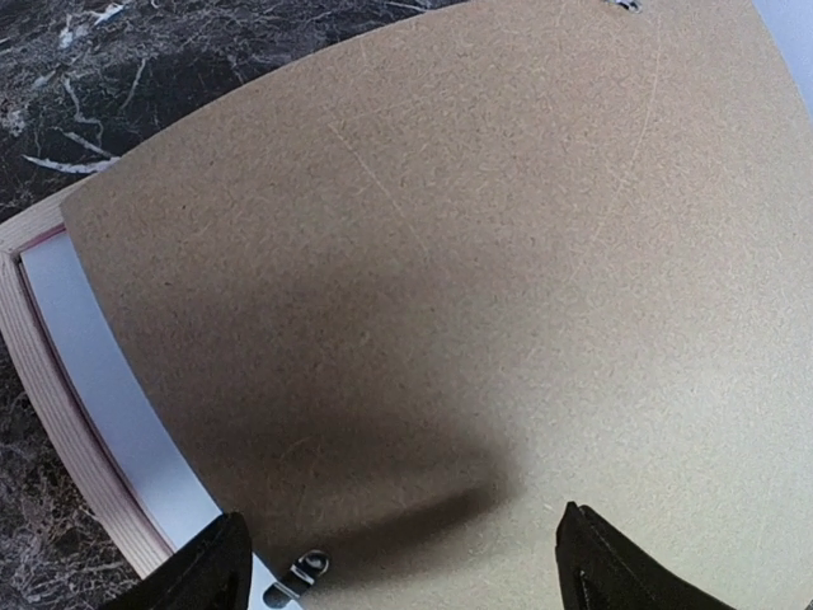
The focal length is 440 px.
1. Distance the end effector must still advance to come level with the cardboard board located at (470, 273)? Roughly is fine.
0.04 m
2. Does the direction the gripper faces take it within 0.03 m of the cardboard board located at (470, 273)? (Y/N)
N
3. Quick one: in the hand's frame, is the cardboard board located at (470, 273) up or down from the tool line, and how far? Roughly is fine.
up 0.05 m
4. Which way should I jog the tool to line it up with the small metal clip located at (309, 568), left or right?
left
